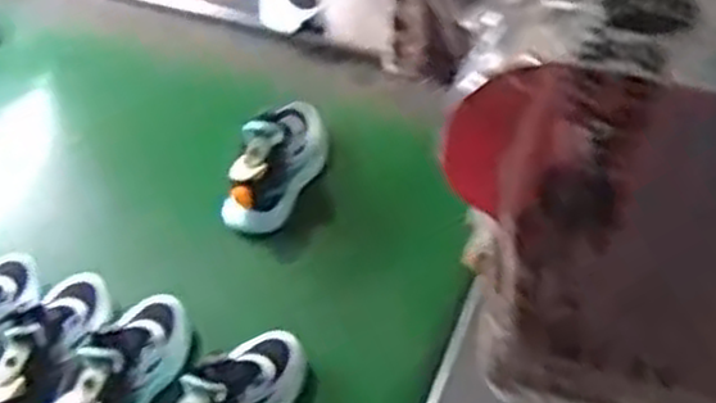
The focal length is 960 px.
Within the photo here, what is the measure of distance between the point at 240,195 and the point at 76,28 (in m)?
0.51

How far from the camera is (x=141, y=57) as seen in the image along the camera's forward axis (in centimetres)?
142.9

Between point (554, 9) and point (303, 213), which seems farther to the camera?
point (303, 213)

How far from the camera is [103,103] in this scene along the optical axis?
1.41 m

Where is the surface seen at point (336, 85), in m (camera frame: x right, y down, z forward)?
(-0.030, -0.165, 1.362)

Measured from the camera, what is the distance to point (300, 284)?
1.15 m

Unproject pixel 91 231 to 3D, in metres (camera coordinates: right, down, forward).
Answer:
(-0.382, 0.043, 1.379)

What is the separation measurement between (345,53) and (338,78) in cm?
4.2

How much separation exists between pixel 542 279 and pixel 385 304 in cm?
69.4

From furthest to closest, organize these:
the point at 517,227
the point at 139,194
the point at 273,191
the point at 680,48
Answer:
the point at 139,194 → the point at 273,191 → the point at 517,227 → the point at 680,48

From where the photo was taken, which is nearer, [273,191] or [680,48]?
[680,48]

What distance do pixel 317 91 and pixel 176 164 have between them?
0.23m

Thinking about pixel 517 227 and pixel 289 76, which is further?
pixel 289 76

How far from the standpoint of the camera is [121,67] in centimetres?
142.3

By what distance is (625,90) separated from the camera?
32.9 centimetres

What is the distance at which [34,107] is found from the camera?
1408mm

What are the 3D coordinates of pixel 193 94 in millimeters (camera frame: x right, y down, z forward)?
(-242, -157, 1405)

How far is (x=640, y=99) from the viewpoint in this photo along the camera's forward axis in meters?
0.33

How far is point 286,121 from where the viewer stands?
1228 mm

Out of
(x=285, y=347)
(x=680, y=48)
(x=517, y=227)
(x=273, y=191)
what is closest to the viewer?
(x=680, y=48)

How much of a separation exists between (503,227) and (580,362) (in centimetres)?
8.4

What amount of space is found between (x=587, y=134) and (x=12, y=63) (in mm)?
1245

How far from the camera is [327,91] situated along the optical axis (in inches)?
53.48
